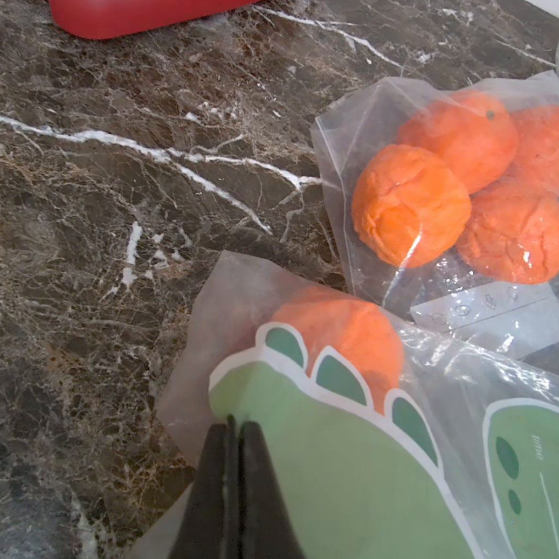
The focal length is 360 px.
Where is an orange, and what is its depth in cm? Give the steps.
Location: (410, 202)
Opposite edges: (366, 165), (448, 247)
Size in pixels = √((448 − 366)² + (247 − 165)²) = 116 px
Real size ≈ 6.8 cm
Distance from the camera = focal length × real size / size in pixels = 360 × 6.8 / 116 = 21.1 cm
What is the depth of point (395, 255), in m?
0.228
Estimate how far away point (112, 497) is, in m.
0.178
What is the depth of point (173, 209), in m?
0.239
